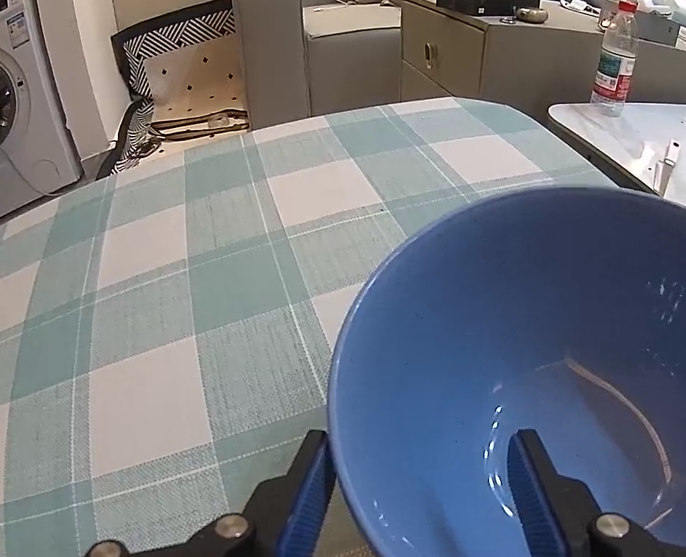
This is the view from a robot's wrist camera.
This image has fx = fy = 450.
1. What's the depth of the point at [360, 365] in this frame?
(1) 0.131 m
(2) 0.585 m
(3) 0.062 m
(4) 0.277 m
(1) 0.131 m
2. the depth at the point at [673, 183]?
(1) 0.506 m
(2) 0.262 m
(1) 0.506 m
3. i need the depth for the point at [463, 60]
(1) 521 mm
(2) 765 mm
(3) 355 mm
(2) 765 mm
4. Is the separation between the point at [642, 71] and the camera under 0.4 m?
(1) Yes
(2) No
(2) No
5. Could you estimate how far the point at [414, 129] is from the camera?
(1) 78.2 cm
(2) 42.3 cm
(2) 42.3 cm
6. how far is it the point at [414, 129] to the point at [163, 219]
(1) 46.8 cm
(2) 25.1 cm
(2) 25.1 cm
